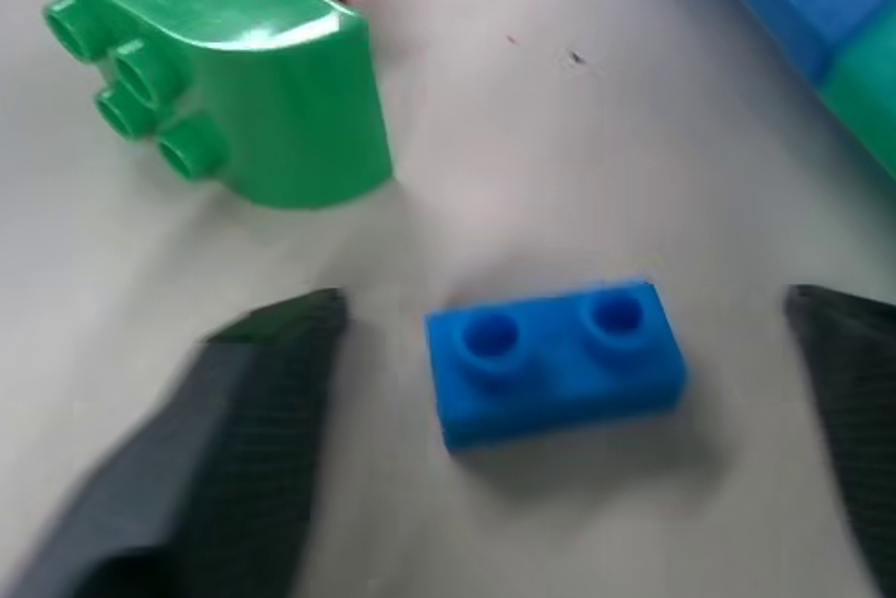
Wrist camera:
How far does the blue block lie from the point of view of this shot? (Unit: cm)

9.1

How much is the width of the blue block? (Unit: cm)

1.7

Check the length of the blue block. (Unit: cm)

3.1

